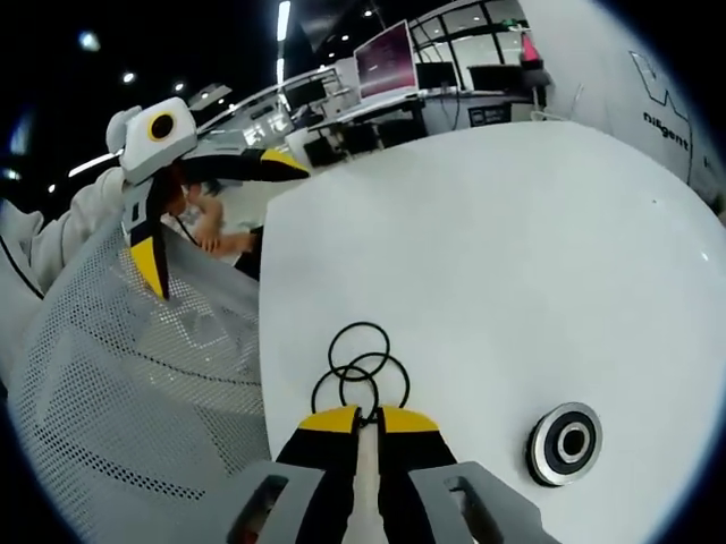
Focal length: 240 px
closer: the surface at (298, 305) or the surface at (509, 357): the surface at (509, 357)
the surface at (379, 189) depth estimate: 0.321 m
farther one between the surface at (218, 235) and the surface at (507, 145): the surface at (218, 235)
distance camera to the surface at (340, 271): 0.218 m
